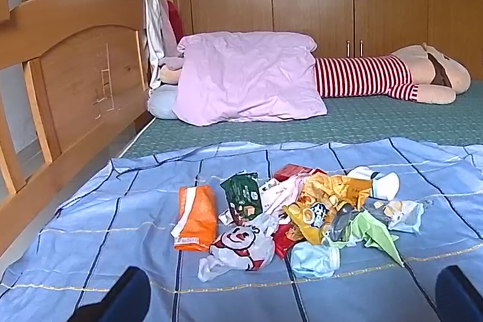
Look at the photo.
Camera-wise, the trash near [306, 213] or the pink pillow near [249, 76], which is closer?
the trash

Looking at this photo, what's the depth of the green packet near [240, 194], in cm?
50.5 centimetres

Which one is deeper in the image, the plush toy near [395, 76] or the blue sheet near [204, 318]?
the plush toy

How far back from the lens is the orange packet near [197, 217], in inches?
22.2 inches

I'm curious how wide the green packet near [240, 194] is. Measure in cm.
5.1 centimetres

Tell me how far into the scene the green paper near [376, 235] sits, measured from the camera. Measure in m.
0.496 metres

